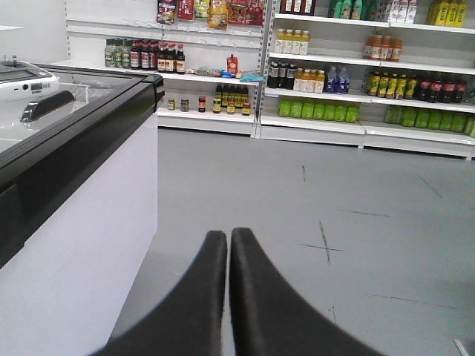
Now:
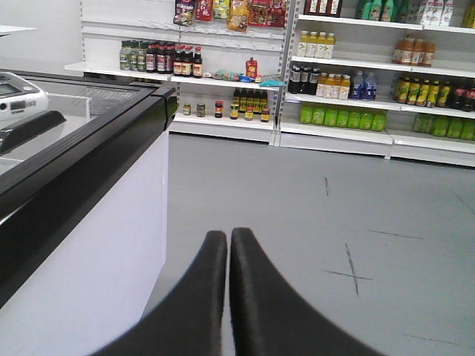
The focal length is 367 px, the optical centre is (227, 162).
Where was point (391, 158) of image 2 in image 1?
[364, 147]
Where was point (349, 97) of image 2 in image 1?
[324, 91]
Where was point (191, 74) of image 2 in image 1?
[175, 70]
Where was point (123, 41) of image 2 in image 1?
[108, 40]
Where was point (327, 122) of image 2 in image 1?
[304, 114]
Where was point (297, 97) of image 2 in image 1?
[276, 91]
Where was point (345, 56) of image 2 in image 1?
[319, 52]
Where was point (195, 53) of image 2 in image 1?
[178, 50]
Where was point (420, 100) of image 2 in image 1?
[389, 93]
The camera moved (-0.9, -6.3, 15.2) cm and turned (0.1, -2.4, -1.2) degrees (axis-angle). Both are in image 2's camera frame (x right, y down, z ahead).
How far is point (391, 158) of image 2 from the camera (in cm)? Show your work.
Match in image 1: (364, 147)
Lens distortion: small
Without the rotation = (364, 147) rotated by (-0.1, 2.4, 1.2) degrees = (382, 150)
Disparity in x = 382 − 391 = -9 px, too small to triangulate
Depth ≈ 297.0 cm
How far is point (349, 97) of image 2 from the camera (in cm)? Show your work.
Match in image 1: (324, 91)
Lens distortion: small
Without the rotation = (324, 91) rotated by (-0.1, 2.4, 1.2) degrees = (342, 93)
Disparity in x = 342 − 349 = -7 px, too small to triangulate
Depth ≈ 298.0 cm
